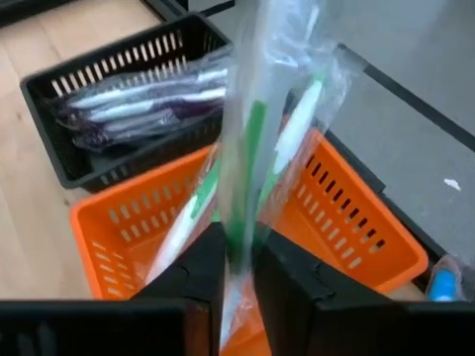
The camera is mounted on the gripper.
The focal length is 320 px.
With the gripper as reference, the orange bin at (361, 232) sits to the right.
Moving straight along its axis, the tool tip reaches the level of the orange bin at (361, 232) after 64 millimeters.
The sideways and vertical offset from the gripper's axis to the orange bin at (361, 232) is 79 millimeters right and 37 millimeters down.
